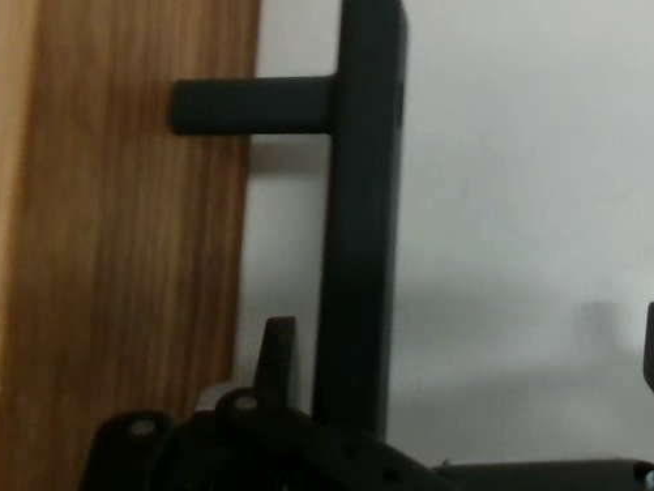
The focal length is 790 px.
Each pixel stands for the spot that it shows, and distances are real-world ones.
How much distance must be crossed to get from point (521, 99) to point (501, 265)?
4.9 centimetres

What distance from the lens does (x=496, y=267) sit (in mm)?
225

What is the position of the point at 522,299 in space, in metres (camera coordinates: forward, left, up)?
(0.221, -0.055, -0.015)

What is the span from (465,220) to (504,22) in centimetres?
6.1

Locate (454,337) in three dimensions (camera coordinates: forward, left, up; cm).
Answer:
(22.4, -3.6, -2.6)

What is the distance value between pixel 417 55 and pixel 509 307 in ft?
0.268

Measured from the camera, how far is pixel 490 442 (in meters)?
0.217

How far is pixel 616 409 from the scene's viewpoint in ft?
0.690

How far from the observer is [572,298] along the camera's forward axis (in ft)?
0.715

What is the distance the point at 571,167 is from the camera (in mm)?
224

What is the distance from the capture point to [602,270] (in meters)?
0.217

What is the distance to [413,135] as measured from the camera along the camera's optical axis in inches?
9.30

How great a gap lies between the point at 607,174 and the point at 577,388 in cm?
6.0

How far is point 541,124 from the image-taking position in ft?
0.748
